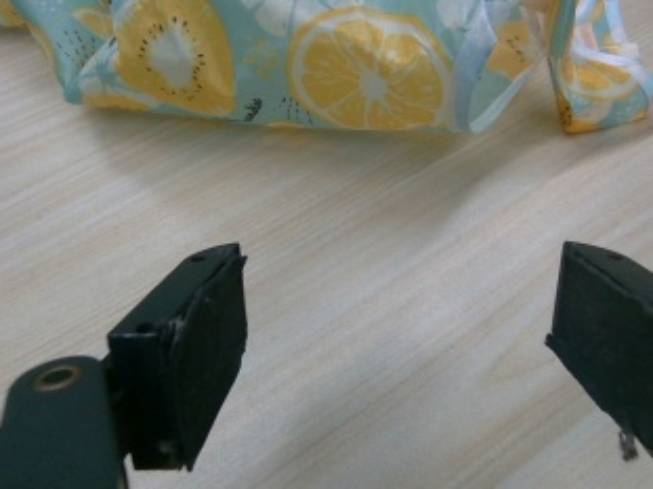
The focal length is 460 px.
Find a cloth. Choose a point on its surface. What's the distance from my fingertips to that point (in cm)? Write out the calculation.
Where the fingertips would meet: at (404, 267), depth ≈ 11.4 cm
Cloth: at (376, 57), depth ≈ 14.3 cm
Ahead = object depth − fingertip depth = 14.3 − 11.4 = 2.9 cm
Right of the fingertips ≈ -0.6 cm
Down from the fingertips ≈ -6.4 cm
Straight-line distance = √(ahead² + right² + down²) = √(2.9² + (-0.6)² + (-6.4)²) = 7.1 cm
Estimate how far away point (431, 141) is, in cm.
18.1
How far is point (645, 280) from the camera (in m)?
0.078
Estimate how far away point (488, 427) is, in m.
0.125
